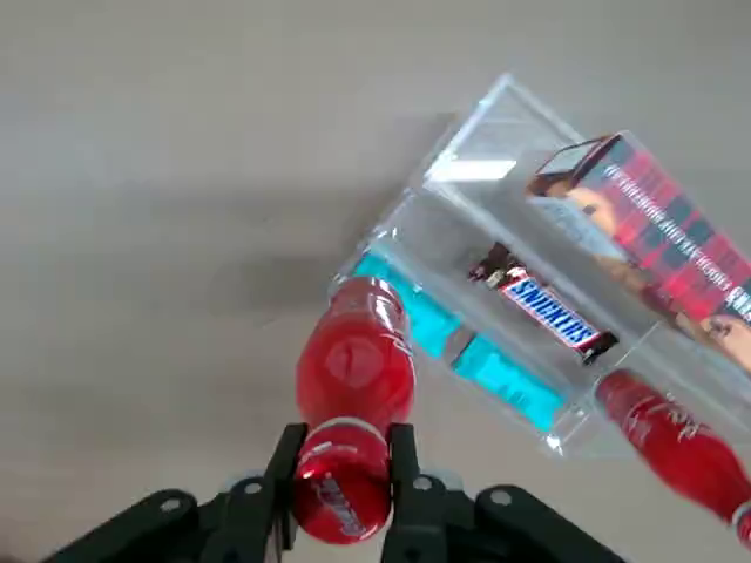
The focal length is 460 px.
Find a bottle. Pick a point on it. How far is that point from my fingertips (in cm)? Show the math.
Where the fingertips would meet: pixel (352, 442), depth ≈ 15.6 cm
Bottle: pixel (356, 370), depth ≈ 16.8 cm
Ahead = object depth − fingertip depth = 16.8 − 15.6 = 1.2 cm
Right of the fingertips ≈ 0.1 cm
Down from the fingertips ≈ -2.3 cm
Straight-line distance = √(ahead² + right² + down²) = √(1.2² + 0.1² + (-2.3)²) = 2.6 cm
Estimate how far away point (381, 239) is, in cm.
46.2
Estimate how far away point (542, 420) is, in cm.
48.2
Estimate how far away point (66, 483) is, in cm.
55.9
